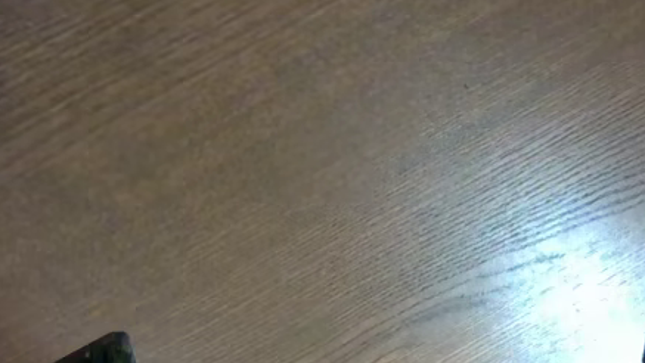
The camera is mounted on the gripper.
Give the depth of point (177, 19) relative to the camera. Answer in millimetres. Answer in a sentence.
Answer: It's roughly 206 mm from the lens.
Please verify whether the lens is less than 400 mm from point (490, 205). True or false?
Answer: true
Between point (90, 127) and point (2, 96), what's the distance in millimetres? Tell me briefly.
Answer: About 35 mm apart.
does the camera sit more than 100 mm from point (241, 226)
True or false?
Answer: true
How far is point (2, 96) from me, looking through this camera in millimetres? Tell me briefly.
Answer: Maybe 207 mm.
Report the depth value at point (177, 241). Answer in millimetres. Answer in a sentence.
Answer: The depth is 226 mm.
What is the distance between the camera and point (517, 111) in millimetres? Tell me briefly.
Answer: 229 mm from the camera.
